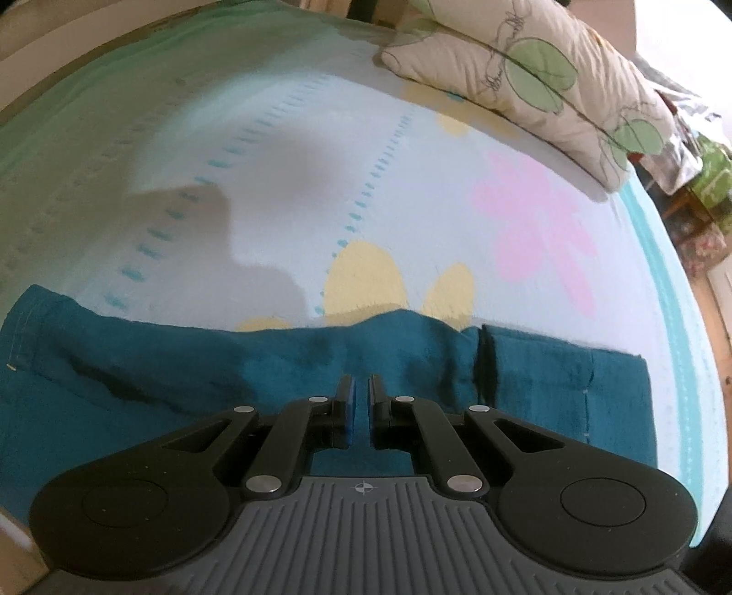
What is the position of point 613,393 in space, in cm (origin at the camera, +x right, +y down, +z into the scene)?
(25.0, 8.2, 28.2)

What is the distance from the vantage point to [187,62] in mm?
388

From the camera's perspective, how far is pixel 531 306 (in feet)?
1.059

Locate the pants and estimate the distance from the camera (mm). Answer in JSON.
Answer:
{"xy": [228, 370], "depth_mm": 189}

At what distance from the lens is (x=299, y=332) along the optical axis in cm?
21.6

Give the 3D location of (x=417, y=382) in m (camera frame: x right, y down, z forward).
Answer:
(0.033, 0.046, 0.225)

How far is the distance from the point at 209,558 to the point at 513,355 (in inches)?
9.60

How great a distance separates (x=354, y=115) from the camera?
1.328 ft

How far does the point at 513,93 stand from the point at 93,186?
647 mm

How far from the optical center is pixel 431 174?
1.248 feet

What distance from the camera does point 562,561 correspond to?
0.038 meters

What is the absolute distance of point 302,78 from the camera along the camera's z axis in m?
0.429

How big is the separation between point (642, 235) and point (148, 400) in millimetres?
838

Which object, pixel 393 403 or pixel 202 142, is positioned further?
pixel 202 142

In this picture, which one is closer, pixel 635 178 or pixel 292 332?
pixel 292 332

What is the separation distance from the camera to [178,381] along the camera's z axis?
0.179m

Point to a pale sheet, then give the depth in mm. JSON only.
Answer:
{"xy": [297, 182], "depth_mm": 309}

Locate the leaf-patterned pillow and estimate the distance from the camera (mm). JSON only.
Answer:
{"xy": [526, 78], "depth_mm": 468}

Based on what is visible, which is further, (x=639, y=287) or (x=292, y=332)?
(x=639, y=287)

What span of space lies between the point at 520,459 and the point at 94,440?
0.217 m
